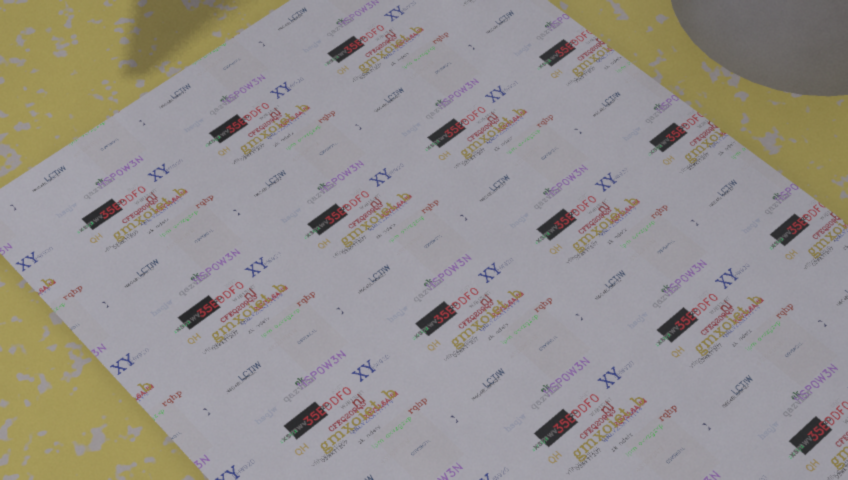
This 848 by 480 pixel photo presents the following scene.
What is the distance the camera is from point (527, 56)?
56.2cm

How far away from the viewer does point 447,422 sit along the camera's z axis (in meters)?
0.477

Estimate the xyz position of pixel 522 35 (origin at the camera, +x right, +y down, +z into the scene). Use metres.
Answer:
(0.035, -0.074, 0.568)

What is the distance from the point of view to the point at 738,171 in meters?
0.529

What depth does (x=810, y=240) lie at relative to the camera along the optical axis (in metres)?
0.512

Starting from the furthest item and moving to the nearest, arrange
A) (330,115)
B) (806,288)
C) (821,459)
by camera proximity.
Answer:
(330,115) → (806,288) → (821,459)

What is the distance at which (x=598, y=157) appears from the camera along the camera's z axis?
53.4 cm

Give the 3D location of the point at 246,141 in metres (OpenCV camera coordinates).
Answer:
(-0.061, -0.034, 0.544)

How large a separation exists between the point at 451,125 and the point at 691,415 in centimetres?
13.5

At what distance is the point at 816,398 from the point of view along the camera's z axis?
0.478m

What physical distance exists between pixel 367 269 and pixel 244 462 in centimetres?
7.8

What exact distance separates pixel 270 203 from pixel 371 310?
0.055 m

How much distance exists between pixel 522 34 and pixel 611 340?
13.2cm

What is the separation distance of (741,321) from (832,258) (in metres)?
0.039

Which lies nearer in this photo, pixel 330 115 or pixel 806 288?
pixel 806 288

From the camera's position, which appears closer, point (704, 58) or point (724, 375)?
point (724, 375)

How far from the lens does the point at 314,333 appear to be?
19.58 inches

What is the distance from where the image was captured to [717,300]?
1.639 feet

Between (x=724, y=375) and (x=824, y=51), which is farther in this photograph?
(x=824, y=51)

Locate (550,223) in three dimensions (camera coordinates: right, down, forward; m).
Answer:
(0.042, -0.005, 0.519)

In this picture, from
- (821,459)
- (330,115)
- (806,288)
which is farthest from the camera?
(330,115)

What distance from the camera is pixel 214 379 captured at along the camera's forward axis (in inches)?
19.24

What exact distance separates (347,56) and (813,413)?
20.7cm
